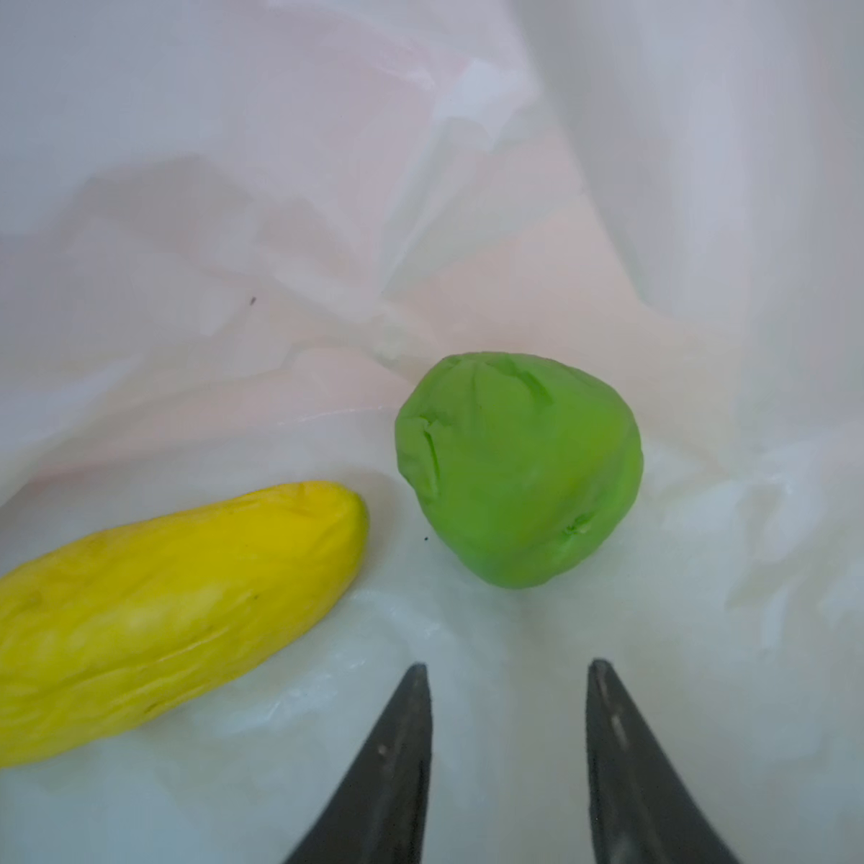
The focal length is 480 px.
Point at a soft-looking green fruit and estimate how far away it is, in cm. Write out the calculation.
Location: (519, 466)
Edges: (432, 369), (603, 541)
Size in the image = √((603 - 432)² + (541 - 369)²) = 243 px
True size ≈ 7.7 cm
Distance = focal length · true size / size in the image = 480 · 7.7 / 243 = 15.2 cm
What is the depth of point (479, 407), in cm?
14.7
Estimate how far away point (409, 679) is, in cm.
8.6
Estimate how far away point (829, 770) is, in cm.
14.3
